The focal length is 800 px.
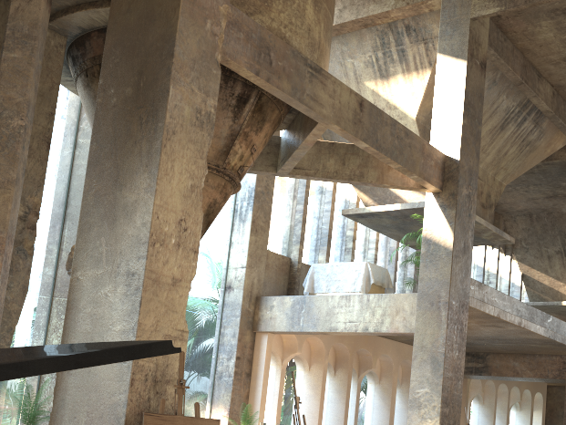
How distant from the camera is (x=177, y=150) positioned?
7.73 meters

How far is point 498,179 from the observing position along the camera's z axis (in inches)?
755

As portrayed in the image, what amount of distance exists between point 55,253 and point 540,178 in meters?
26.3

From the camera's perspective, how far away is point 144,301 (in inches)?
285

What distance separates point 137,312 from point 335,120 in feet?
16.6

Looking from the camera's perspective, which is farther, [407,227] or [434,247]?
[407,227]

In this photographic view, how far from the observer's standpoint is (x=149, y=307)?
727cm

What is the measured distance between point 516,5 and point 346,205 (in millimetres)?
6836

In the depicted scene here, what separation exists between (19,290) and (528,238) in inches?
744

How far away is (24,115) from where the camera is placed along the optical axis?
8166 mm

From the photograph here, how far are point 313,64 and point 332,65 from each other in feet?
20.0

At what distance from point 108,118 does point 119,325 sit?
7.08 feet

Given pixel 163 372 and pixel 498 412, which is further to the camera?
pixel 498 412

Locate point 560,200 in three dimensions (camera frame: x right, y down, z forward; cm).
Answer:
(817, -37, 2329)

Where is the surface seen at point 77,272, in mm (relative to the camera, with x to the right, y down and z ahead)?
(-1997, 590, 7919)

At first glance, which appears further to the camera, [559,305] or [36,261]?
[36,261]

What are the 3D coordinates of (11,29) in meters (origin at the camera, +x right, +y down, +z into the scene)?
(-2.66, -1.77, 8.36)

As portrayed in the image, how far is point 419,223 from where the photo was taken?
57.4 feet

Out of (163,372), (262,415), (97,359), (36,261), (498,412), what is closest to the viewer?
(97,359)

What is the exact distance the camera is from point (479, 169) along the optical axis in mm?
18425

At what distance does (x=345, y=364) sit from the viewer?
59.0ft

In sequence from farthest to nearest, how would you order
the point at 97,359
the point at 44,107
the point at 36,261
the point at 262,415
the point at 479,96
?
1. the point at 36,261
2. the point at 262,415
3. the point at 479,96
4. the point at 44,107
5. the point at 97,359

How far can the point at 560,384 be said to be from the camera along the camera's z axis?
27.0m
